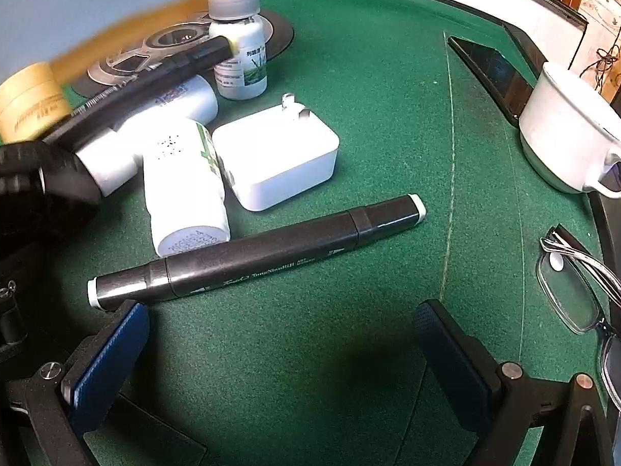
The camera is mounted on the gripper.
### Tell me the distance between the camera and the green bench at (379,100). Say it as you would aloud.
nineteen centimetres

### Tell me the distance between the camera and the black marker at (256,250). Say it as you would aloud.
eleven centimetres

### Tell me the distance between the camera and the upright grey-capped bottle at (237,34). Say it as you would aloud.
fifteen centimetres

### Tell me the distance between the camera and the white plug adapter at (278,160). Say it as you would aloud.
twelve centimetres

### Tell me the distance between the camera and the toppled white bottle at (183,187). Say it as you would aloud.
eleven centimetres

